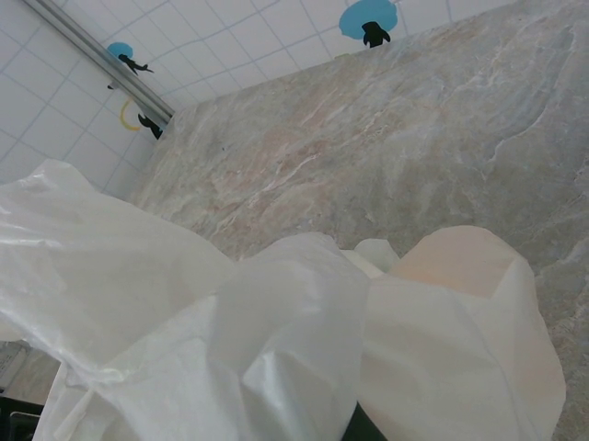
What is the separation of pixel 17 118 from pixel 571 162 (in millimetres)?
857

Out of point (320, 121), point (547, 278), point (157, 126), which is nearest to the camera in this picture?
point (547, 278)

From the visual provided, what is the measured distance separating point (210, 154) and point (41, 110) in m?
0.369

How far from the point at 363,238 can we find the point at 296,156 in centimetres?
18.3

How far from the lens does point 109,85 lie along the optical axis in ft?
2.633

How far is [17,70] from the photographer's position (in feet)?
2.205

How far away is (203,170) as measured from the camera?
625 mm

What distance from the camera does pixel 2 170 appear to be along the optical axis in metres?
0.656

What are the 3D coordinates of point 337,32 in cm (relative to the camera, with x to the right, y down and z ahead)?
(6.1, -29.2, 55.3)

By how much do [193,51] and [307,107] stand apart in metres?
0.305

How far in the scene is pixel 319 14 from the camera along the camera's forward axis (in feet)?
1.754

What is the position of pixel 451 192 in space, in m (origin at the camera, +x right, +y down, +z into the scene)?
(0.141, -0.026, 0.330)

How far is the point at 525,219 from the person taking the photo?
0.922 feet

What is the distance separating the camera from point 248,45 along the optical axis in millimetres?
632

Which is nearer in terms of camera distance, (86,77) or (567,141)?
(567,141)

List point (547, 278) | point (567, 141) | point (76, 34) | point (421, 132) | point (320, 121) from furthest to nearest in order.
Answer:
1. point (76, 34)
2. point (320, 121)
3. point (421, 132)
4. point (567, 141)
5. point (547, 278)

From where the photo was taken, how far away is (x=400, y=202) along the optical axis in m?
0.357

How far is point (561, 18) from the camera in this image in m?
0.361

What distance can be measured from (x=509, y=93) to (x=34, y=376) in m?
0.788

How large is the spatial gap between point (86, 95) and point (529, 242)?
2.790 feet

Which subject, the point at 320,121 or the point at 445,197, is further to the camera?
the point at 320,121

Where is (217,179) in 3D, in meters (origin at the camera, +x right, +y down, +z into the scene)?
(-0.129, -0.067, 0.581)

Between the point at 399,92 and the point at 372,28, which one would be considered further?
the point at 372,28
